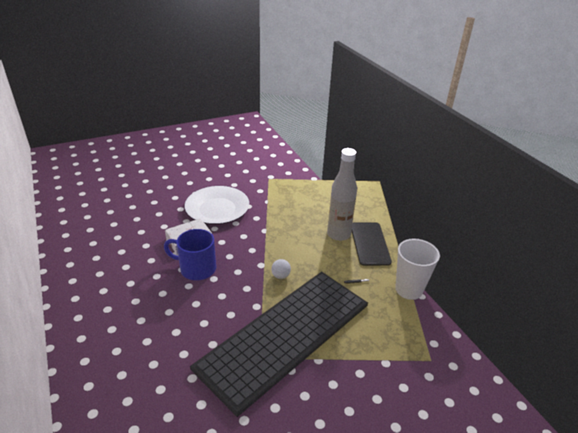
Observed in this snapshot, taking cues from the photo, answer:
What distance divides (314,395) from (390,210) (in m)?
0.942

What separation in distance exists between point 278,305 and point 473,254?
2.120 ft

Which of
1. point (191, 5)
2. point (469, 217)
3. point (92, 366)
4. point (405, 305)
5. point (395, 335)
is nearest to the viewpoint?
point (92, 366)

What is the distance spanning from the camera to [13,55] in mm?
1329

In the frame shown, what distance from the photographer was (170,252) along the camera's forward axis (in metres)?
1.078

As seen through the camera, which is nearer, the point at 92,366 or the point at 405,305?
the point at 92,366

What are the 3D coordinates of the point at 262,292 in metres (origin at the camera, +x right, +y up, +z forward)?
(-0.057, -0.164, 1.033)

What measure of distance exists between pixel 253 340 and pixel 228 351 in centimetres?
5.1

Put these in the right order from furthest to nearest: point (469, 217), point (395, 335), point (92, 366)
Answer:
point (469, 217)
point (395, 335)
point (92, 366)

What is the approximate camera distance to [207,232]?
41.81 inches

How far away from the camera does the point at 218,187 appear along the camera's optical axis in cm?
131.6

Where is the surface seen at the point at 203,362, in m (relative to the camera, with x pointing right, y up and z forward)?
(-0.154, -0.263, 0.866)

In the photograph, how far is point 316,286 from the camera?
1033 mm

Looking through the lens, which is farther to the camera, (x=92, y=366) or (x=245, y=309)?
(x=245, y=309)

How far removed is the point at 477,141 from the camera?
1.225 m

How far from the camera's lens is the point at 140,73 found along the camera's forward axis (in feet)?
4.929

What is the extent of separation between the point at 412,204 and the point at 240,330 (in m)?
0.824

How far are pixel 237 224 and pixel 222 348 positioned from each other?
392 millimetres

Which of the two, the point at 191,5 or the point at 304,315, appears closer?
the point at 304,315

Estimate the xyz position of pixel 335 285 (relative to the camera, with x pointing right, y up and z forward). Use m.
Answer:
(0.100, -0.148, 1.032)

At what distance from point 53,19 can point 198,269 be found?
0.845 metres

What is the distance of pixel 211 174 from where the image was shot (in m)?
1.404

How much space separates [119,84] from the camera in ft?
4.901
